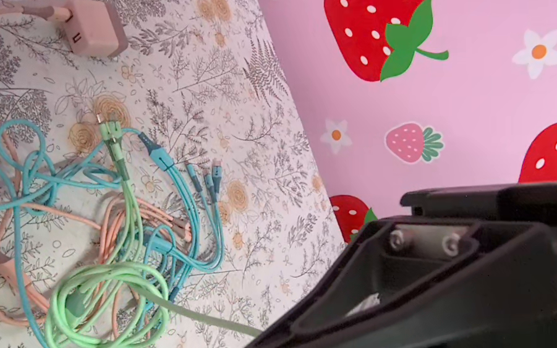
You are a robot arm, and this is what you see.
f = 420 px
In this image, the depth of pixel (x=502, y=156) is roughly 63.1 cm.
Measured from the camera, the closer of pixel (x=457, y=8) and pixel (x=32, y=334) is pixel (x=32, y=334).
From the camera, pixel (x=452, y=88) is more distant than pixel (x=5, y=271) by 34.7 cm.
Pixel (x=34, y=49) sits 36.1 cm from the camera.
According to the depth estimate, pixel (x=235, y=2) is 63.9 cm from the camera.
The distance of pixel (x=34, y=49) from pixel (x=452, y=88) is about 55.1 cm.
